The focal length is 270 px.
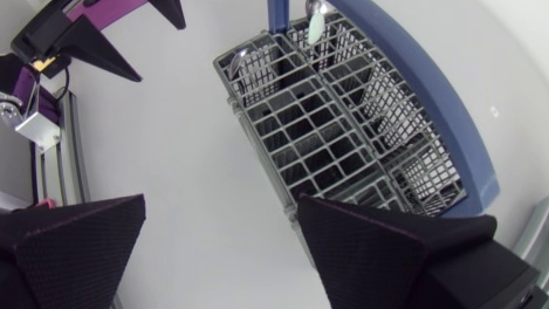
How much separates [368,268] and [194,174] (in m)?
0.285

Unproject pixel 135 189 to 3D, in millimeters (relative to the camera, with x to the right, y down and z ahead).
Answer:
(-181, 49, 316)

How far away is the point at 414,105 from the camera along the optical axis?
209 mm

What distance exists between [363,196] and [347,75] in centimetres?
10.7

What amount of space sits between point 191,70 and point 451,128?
36.9 cm

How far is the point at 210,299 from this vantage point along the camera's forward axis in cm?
26.5

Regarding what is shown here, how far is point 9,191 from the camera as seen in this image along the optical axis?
33.10 inches

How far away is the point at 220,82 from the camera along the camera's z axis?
367 millimetres

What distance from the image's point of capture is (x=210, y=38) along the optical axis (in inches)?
15.86

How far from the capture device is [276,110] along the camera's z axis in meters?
0.207

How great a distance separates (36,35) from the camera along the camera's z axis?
0.104 metres

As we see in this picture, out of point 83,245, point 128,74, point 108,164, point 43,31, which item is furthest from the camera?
point 108,164

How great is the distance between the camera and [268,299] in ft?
0.867

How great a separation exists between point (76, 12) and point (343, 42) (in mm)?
704

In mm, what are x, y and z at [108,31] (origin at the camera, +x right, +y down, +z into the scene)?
(-349, -266, 445)

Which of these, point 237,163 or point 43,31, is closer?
point 43,31

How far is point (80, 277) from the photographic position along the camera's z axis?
0.049 meters

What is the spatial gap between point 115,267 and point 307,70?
204 mm

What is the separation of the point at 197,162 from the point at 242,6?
29.9 cm

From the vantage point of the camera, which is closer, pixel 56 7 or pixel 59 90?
pixel 56 7

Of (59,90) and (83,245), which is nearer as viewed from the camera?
(83,245)

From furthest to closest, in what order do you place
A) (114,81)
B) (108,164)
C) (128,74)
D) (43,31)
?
1. (114,81)
2. (108,164)
3. (128,74)
4. (43,31)

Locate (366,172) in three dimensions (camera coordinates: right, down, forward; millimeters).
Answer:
(64, 13, 177)
